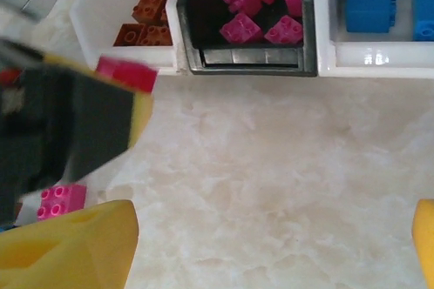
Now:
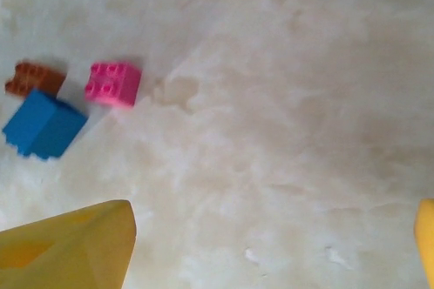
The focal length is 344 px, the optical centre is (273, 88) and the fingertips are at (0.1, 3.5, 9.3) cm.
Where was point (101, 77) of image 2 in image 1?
[50, 199]
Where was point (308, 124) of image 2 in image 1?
[220, 205]
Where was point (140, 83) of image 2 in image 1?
[86, 197]
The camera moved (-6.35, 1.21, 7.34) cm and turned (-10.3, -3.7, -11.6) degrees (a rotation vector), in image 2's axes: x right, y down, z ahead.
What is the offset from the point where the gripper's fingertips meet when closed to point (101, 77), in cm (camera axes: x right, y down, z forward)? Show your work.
In image 1: (50, 199)
Lens distortion: too large to triangulate
Estimated depth ≈ 25.9 cm
Right of the camera ≈ -13.1 cm
Down from the camera ≈ -0.8 cm
Offset = (right, down, depth) - fingertips = (-13.1, -0.8, 25.9) - (0.1, 3.5, 9.3) = (-13.2, -4.3, 16.6) cm
Between the fingers? no
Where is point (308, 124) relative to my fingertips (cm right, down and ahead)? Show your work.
In image 1: (220, 205)
Lens distortion: small
With the camera's turn undone = (220, 205) rotated by (10.3, 3.7, 11.6) degrees = (229, 129)
Shift in x = 229 - 308 = -79 px
Pixels from centre = 229 - 273 = -44 px
Depth = (focal length * move right - pixels from centre * move ahead) / shift = (344 * (-6.35) - (-44) * 7.34) / (-79) = (-2184.4 - (-322.96)) / (-79) = -1861.44 / (-79) = 23.6 cm
Right of the camera = (x - centre x) * depth / focal length = (308 - 273) * 23.6 / 344 = 2.4 cm
Down from the camera = (y - centre y) * depth / focal length = (124 - 88) * 23.6 / 344 = 2.5 cm
Offset = (right, down, depth) - fingertips = (2.4, 2.5, 23.6) - (0.1, 3.5, 9.3) = (2.3, -1.0, 14.3) cm
Between the fingers? no
